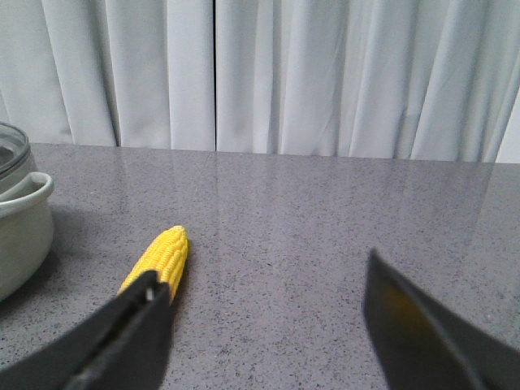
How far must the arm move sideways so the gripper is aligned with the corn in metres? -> Estimate: 0.101 meters left.
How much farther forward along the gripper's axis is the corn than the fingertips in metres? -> 0.266 meters in the pointing direction.
